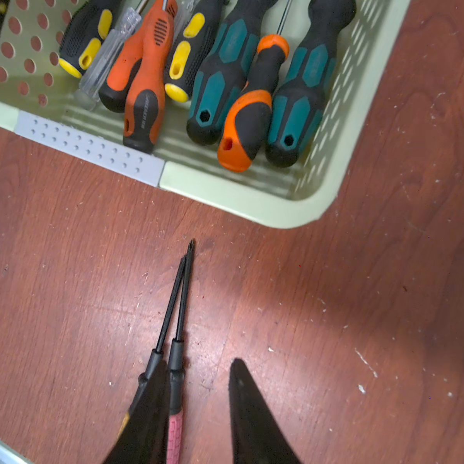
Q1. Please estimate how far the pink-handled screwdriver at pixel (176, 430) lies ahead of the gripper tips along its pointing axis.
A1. Estimated 1.3 inches.

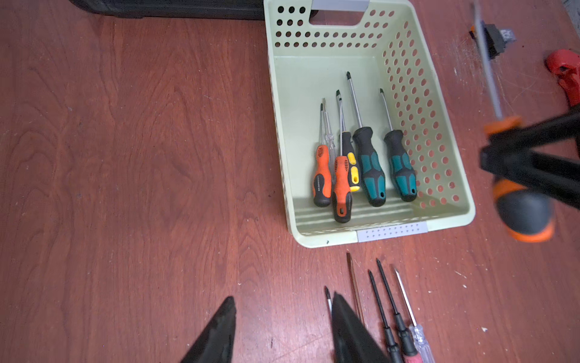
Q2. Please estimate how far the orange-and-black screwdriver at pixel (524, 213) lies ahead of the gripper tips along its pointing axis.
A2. Estimated 1.9 inches.

